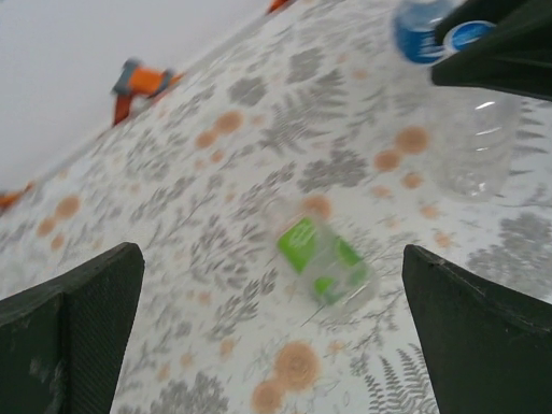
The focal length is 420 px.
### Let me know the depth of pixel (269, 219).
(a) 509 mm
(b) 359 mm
(a) 509 mm

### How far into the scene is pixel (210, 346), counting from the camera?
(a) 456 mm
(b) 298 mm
(a) 456 mm

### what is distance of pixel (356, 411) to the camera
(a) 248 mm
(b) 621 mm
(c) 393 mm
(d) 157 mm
(c) 393 mm

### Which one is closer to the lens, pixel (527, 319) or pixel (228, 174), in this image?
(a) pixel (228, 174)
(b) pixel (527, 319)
(b) pixel (527, 319)

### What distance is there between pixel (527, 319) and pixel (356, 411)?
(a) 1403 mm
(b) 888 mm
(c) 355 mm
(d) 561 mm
(c) 355 mm

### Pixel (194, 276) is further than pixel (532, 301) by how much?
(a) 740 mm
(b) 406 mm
(b) 406 mm

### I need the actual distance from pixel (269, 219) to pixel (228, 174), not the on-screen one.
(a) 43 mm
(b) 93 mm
(b) 93 mm

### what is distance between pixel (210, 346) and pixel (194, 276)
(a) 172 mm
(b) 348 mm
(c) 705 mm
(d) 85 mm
(d) 85 mm

